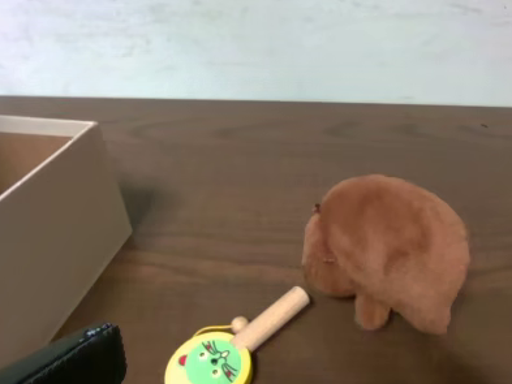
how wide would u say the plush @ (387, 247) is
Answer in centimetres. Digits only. 10.6
